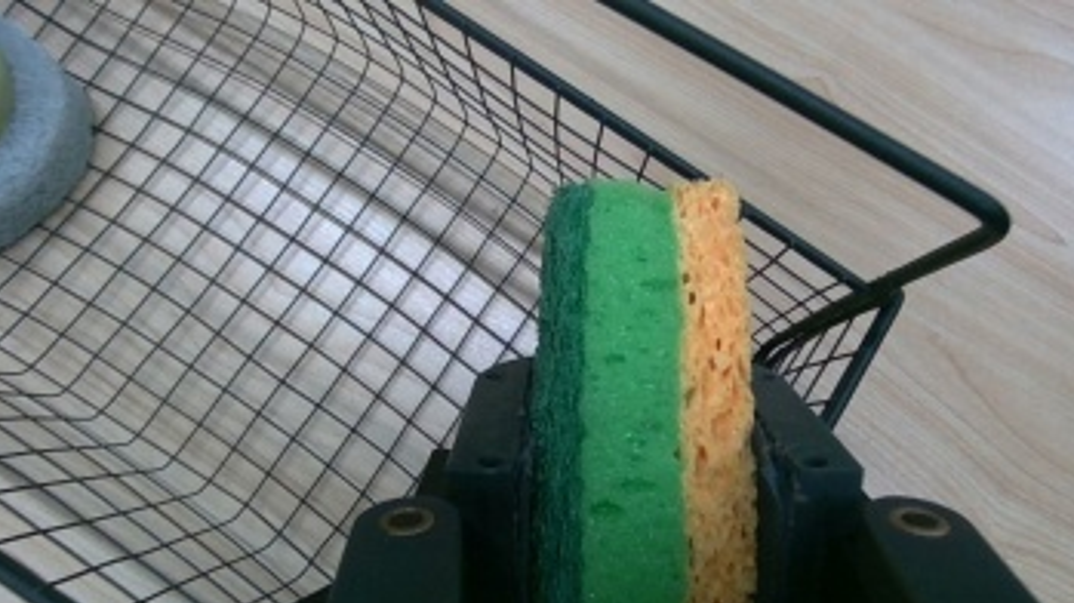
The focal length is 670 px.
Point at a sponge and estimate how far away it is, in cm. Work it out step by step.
Pixel: (644, 515)
Endpoints: (537, 458), (749, 458)
Size in the image = 749 − 537 = 212 px
True size ≈ 2.5 cm
Distance from the camera = focal length × true size ÷ size in the image = 670 × 2.5 ÷ 212 = 7.9 cm
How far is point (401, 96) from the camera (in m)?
0.227
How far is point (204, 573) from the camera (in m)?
0.197
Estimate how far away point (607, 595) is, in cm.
7.3
